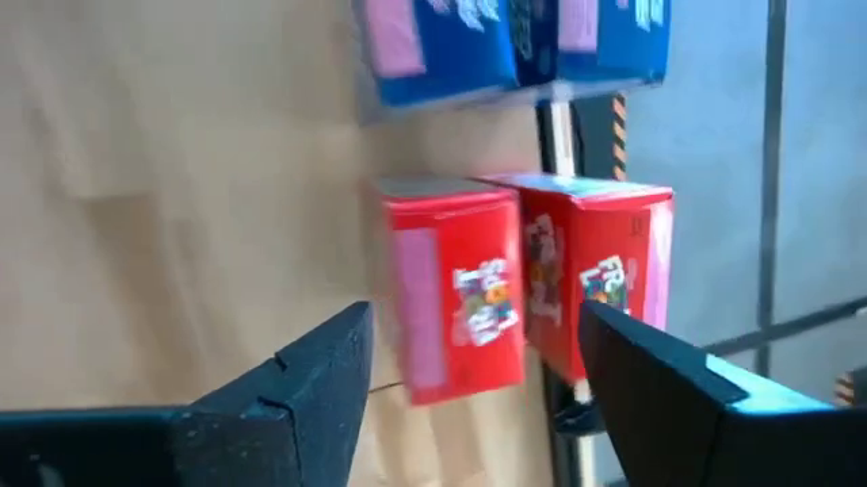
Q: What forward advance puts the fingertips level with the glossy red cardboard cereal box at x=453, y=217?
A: Roughly 0.036m
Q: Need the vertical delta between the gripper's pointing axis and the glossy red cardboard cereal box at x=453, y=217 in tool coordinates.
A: Up 0.015m
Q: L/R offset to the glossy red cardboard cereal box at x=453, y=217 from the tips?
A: Left 0.007m
